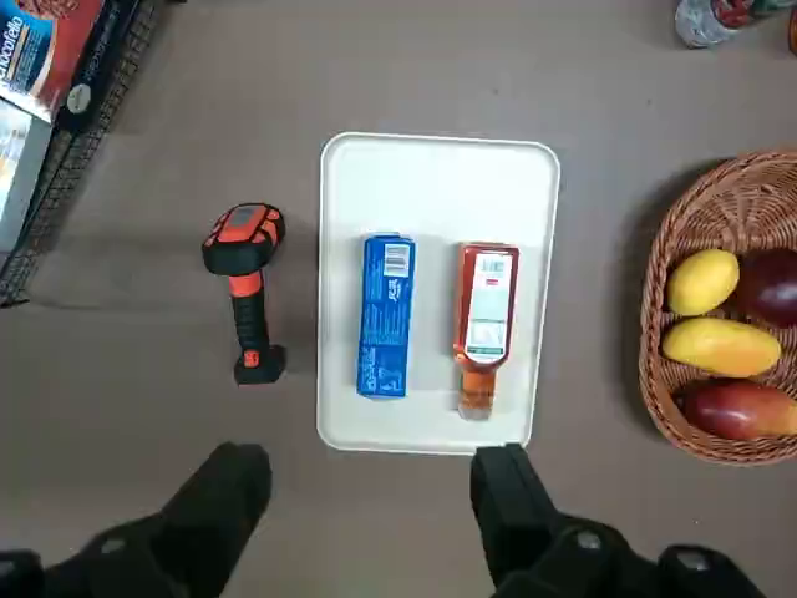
How far apart, point to point, are the Oriental Leaf beverage at column 485, row 323 and the barcode scanner at column 248, row 290?
A) 15.7 inches
B) 40.8 inches
C) 9.7 inches
D) 25.3 inches
-> C
From where this photo was taken, how far away is the tray?
A) 21.1 inches
B) 53.9 inches
C) 33.7 inches
D) 86.0 inches
-> A
Does the tray fit in 17 inches of space side to side?
A) No
B) Yes
-> B
Please tell me the depth of the barcode scanner as seen from the camera.
A) 47.3 inches
B) 19.1 inches
C) 12.2 inches
D) 30.1 inches
-> B
What's the depth to the Oreo cookies?
A) 188.9 inches
B) 20.2 inches
C) 89.7 inches
D) 42.6 inches
-> B
What is the real-world size of the tray at its longest?
A) 15.0 inches
B) 32.9 inches
-> A
